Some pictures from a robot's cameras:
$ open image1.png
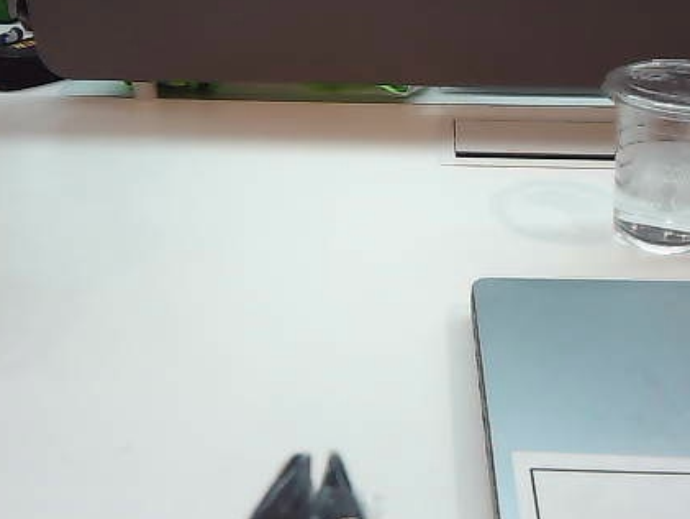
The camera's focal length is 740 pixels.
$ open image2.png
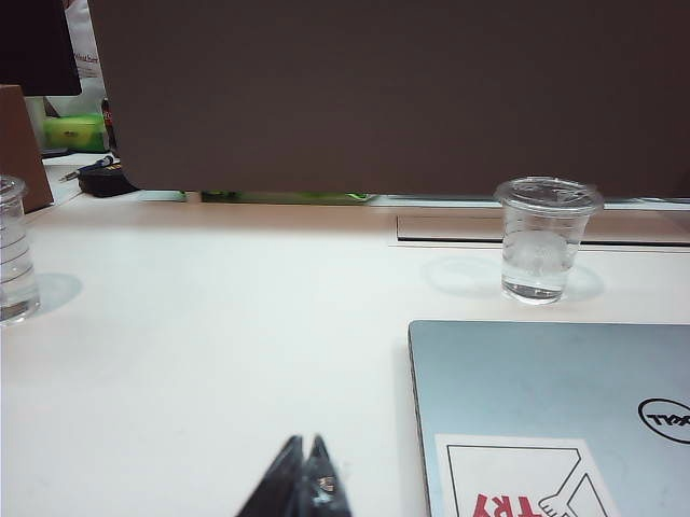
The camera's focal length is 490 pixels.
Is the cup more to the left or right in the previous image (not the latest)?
right
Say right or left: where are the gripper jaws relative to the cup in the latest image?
left
